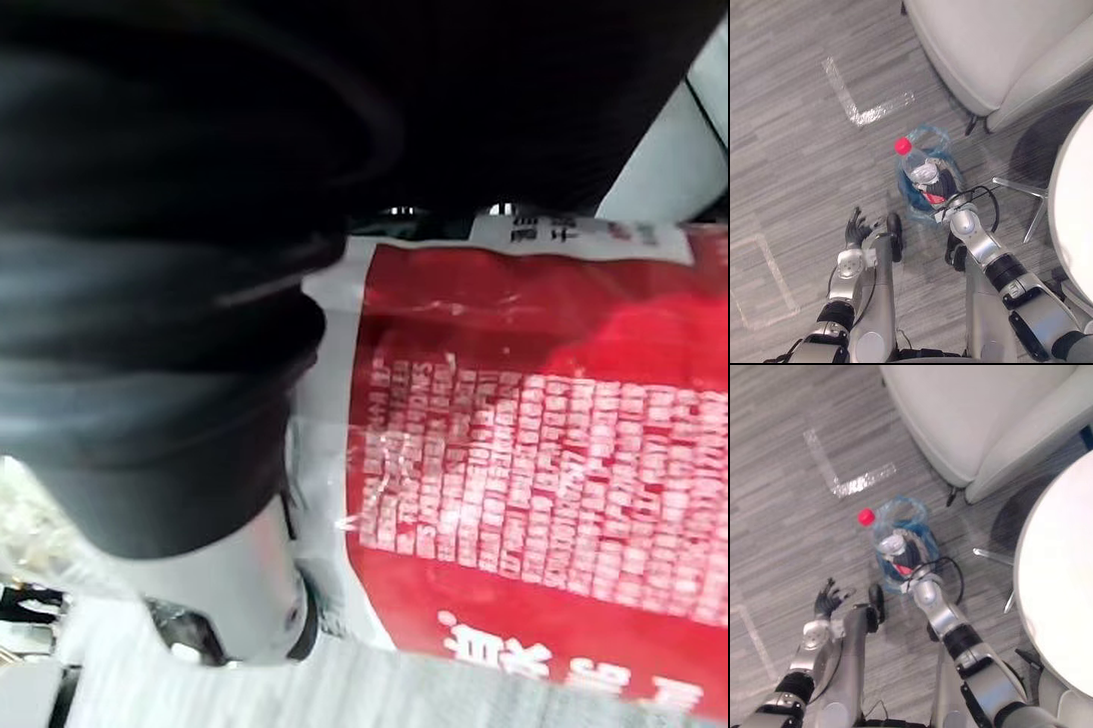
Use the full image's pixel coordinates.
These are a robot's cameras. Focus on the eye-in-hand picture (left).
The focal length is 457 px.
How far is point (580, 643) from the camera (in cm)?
7.8
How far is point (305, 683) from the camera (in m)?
0.93
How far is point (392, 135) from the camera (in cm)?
4.8
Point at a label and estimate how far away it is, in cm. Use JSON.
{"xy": [608, 487], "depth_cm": 7.0}
